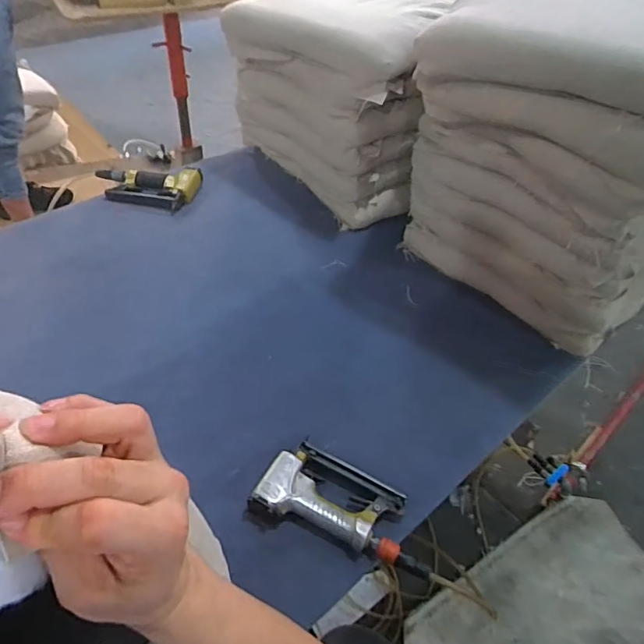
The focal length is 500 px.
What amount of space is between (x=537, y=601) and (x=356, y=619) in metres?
0.46

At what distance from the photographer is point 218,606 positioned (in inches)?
13.07

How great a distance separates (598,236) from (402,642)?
106.9 cm

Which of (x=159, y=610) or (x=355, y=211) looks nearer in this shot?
(x=159, y=610)

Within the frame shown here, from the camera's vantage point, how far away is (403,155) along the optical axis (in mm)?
1097

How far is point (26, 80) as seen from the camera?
6.596 feet

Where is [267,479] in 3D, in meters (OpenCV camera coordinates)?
(-0.077, 0.223, 0.705)

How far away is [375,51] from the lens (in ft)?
2.92

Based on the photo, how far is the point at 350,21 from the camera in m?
0.91

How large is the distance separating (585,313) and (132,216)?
95.0 centimetres

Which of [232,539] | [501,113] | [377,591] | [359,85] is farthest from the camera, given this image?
[377,591]

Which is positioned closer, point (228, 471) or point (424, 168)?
point (228, 471)

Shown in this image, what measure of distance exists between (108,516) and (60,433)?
0.173ft

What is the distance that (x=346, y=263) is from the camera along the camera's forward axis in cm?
106.6

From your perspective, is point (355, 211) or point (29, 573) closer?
point (29, 573)

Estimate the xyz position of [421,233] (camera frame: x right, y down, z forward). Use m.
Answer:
(0.220, -0.196, 1.099)

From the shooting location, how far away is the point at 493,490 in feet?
5.06

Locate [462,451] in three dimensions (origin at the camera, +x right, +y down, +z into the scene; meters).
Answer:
(0.227, 0.208, 0.800)

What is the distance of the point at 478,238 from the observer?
1.01m

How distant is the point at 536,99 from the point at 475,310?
1.530 ft

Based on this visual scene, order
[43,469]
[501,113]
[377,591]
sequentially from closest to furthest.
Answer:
[43,469] < [501,113] < [377,591]

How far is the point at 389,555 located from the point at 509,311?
22.46 inches

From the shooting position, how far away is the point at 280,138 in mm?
1237
